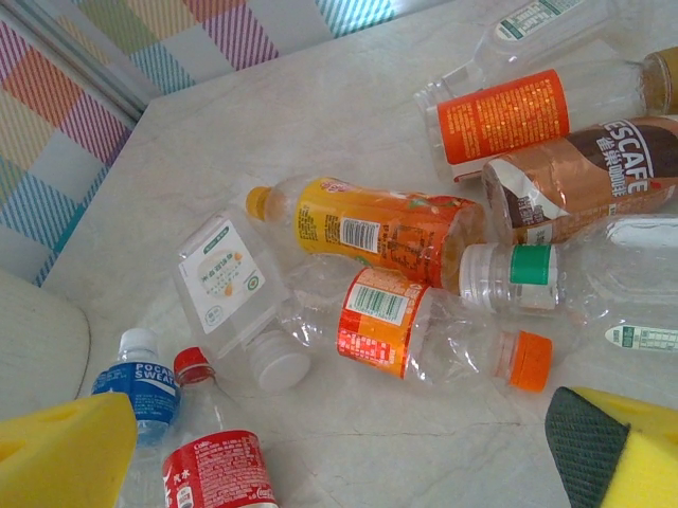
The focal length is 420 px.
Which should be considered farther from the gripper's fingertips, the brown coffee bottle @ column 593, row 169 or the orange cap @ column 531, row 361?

The brown coffee bottle.

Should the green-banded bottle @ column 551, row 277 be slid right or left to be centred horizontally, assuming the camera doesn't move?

Left.

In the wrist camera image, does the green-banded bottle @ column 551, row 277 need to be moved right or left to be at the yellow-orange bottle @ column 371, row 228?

Left.

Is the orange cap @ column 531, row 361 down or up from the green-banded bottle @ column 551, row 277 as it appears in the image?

Down.

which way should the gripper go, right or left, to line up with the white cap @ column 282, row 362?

Left.

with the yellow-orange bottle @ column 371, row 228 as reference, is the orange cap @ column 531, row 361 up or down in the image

Down.

